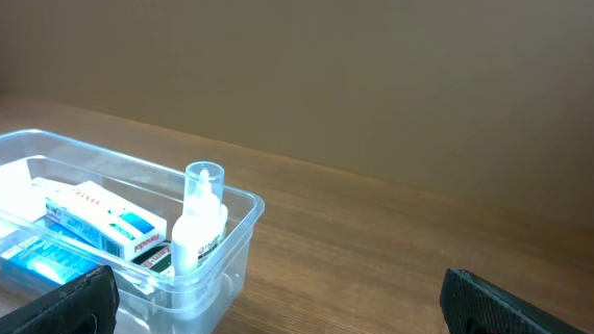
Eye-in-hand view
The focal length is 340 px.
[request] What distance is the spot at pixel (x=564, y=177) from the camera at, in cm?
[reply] 53.8
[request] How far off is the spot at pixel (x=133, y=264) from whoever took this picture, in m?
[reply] 0.221
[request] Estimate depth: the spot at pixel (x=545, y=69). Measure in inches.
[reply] 19.0
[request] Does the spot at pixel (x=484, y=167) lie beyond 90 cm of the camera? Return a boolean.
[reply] False
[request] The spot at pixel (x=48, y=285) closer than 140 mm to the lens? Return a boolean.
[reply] False
